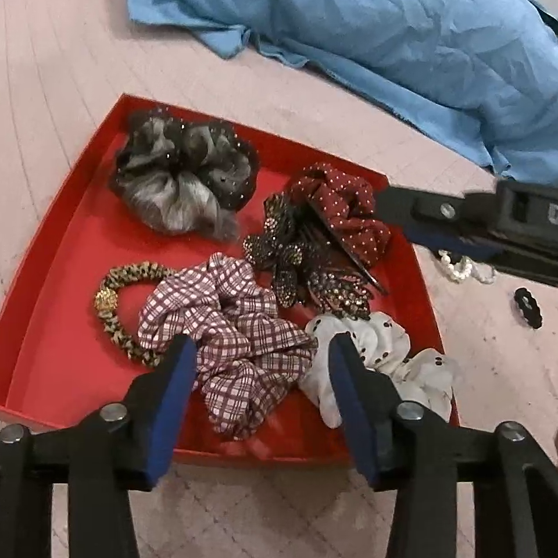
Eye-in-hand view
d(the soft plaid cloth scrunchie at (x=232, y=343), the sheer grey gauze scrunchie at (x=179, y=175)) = 110 mm
